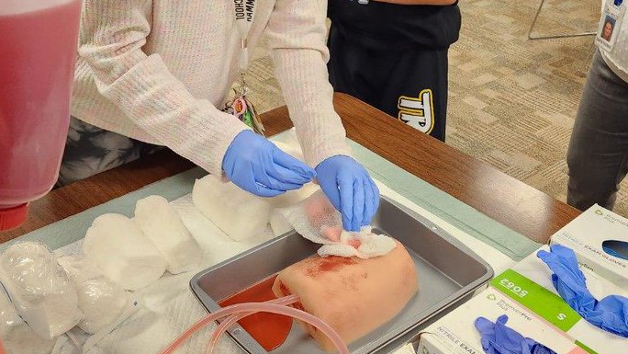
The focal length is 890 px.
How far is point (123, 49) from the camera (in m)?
0.995
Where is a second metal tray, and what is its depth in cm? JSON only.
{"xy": [300, 351], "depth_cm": 94.1}
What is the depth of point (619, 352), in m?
0.839
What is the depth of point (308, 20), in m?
1.169
